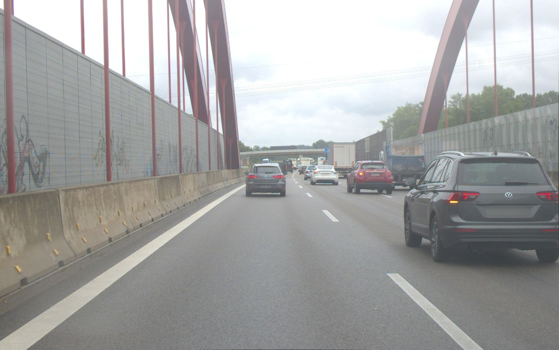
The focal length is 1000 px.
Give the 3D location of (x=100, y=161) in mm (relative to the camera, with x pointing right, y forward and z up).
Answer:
(-5481, 30834, 310)

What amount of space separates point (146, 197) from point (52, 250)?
9248mm

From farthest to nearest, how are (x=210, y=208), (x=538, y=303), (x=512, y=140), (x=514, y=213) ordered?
(x=512, y=140) > (x=210, y=208) > (x=514, y=213) > (x=538, y=303)

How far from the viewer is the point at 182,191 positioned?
29665mm

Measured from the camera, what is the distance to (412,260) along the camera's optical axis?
50.0ft

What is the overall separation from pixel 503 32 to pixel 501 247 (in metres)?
55.9

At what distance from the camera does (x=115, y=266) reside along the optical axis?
14.1 metres

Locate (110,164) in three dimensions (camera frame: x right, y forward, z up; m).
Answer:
(-5.48, 32.77, 0.22)

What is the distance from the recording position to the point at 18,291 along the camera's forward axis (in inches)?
416

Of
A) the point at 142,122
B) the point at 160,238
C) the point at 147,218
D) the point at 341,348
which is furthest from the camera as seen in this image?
the point at 142,122

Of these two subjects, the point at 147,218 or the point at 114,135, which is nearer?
the point at 147,218

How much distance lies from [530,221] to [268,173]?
2840cm

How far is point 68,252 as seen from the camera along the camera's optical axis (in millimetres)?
13380

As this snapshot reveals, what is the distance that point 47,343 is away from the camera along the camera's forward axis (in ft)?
27.0

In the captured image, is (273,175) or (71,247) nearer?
(71,247)

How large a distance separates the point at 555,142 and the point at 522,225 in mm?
37563

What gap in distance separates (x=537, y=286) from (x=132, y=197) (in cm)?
989

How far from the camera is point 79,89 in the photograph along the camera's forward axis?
28004mm

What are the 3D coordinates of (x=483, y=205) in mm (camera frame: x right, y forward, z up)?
(2650, 12854, -433)

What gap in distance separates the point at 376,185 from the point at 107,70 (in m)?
17.4

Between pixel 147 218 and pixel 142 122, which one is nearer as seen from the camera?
pixel 147 218

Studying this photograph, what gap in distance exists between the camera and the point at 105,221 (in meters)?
16.8

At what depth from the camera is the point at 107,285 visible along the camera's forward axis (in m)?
12.0
